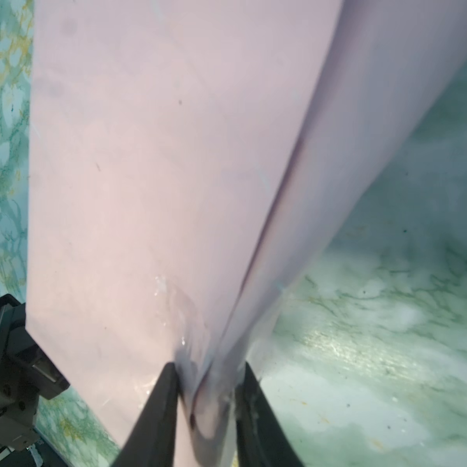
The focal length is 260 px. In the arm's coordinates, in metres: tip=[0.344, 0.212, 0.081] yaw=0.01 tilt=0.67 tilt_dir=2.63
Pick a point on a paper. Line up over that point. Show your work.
Paper: pixel (153, 162)
Where the gripper would land: (202, 375)
Gap right in the image ~ -0.011 m
Gap up in the image ~ 0.071 m
Image right, in the arm's axes = (cos(yaw), sin(yaw)) = (cos(0.01), sin(0.01)) = (1.000, 0.010)
Image up, in the arm's axes = (-sin(yaw), cos(yaw)) = (-0.010, 1.000)
Move = gap right * image right + gap up * image up = -0.011 * (1.000, 0.010) + 0.071 * (-0.010, 1.000) = (-0.012, 0.071) m
New position = tip + move = (0.344, 0.212) + (-0.012, 0.071) = (0.332, 0.283) m
Distance to move = sqrt((-0.012)**2 + 0.071**2) = 0.072 m
Lined up before the move (within 0.02 m)? 0.072 >= 0.02, so no
